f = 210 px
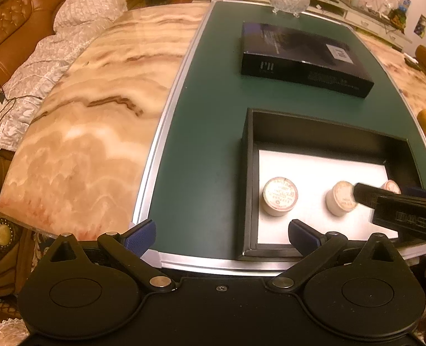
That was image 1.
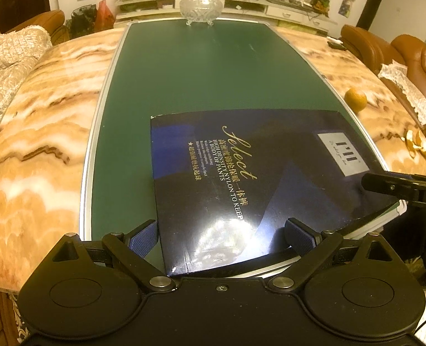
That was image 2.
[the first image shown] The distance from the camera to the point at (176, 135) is 28.1 centimeters.
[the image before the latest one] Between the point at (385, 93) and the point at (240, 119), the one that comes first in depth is the point at (240, 119).
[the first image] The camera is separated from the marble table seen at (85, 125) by 31.1 centimeters.
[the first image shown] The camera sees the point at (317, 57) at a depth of 31.1 centimeters.
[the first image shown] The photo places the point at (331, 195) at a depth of 21.9 centimeters.
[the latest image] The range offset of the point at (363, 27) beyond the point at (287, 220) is 211.2 centimeters.
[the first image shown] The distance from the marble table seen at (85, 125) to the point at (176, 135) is 18.1 centimeters.
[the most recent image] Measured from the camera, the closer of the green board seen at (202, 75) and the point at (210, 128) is the point at (210, 128).
